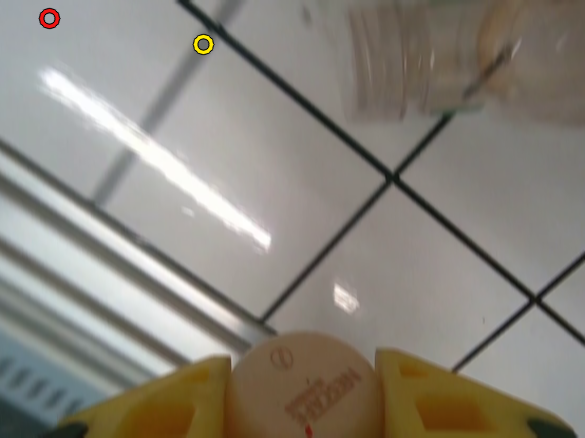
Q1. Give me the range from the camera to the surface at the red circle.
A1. Around 17.1cm.

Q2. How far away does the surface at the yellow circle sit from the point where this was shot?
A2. Around 17.3cm.

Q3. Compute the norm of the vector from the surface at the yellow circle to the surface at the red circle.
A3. Around 6.4cm.

